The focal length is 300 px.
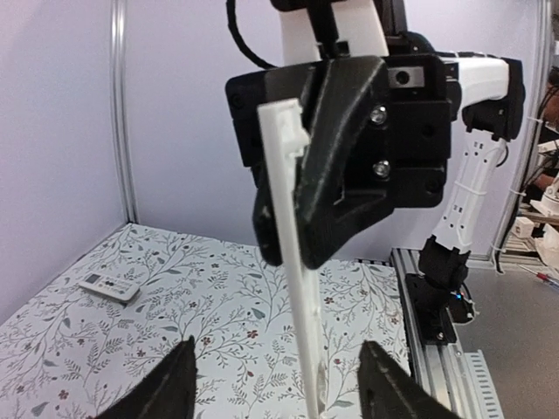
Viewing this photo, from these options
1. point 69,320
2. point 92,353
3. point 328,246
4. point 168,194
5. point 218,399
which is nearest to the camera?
point 328,246

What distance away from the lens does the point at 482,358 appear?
0.376 meters

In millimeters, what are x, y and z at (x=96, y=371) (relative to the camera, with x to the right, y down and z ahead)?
(-267, 246, 339)

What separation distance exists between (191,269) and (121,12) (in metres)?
0.671

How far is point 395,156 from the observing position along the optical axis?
0.115 m

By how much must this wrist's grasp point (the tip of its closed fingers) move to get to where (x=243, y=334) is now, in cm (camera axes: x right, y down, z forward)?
(-5.5, 15.7, 35.5)

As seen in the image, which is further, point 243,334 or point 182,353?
point 243,334

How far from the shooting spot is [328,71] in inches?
3.91

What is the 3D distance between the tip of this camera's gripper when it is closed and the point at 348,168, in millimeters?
74

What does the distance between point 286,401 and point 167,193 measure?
609 millimetres

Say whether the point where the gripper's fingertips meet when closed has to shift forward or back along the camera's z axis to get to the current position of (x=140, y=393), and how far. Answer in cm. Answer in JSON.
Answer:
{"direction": "back", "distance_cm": 3.2}

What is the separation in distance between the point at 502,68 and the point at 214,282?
2.000ft

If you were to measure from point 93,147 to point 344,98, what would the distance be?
28.95 inches

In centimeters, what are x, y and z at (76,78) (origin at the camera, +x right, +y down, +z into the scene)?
(-45.8, -29.1, 53.2)

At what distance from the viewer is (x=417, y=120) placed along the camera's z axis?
0.361ft

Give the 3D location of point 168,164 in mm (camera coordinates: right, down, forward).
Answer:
(-284, -107, 740)

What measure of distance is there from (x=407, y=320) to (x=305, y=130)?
0.522 m

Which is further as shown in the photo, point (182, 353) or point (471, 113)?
point (471, 113)

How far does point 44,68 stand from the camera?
0.437 m

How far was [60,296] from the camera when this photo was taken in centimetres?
46.7

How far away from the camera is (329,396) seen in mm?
345

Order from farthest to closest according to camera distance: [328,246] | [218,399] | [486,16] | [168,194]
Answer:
[168,194]
[486,16]
[218,399]
[328,246]

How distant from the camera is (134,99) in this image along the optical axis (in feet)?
2.257

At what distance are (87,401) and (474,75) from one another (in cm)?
63.2

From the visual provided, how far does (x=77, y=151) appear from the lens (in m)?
0.581

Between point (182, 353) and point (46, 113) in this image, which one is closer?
point (182, 353)

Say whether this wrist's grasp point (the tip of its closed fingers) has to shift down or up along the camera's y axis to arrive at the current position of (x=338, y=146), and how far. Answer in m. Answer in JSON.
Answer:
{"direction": "up", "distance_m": 0.067}
